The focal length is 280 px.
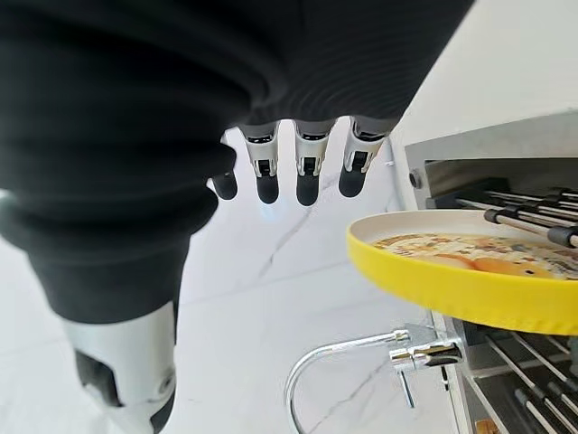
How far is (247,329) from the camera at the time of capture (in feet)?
2.15

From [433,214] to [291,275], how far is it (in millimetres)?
380

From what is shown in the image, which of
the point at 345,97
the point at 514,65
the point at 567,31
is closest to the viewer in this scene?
the point at 345,97

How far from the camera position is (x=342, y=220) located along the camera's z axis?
57.1 centimetres

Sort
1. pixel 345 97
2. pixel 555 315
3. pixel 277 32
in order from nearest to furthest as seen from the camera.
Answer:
1. pixel 277 32
2. pixel 345 97
3. pixel 555 315

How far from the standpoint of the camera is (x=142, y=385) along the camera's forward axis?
70 millimetres

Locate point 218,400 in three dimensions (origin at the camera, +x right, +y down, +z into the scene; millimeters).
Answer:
(-139, 408, 699)

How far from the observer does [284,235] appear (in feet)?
1.97

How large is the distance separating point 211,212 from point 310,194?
0.419ft

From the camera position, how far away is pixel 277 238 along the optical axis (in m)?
0.60

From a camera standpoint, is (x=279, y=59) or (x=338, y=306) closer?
(x=279, y=59)

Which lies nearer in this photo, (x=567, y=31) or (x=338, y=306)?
(x=567, y=31)

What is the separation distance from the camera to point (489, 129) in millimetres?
248

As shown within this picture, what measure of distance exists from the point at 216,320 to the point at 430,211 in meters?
0.52

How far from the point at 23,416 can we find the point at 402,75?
102.1cm

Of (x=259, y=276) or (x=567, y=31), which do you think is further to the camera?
(x=259, y=276)

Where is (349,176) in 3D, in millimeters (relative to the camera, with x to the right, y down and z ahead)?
(45, -34, 172)

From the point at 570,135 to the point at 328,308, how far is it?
513mm

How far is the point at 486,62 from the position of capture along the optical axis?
0.808 ft

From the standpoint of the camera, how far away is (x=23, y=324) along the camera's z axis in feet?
2.08

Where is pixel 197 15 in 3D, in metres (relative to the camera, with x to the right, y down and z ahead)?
(-0.012, -0.032, 0.042)

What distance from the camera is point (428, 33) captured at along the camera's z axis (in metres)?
0.06

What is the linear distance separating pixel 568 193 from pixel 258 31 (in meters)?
0.28
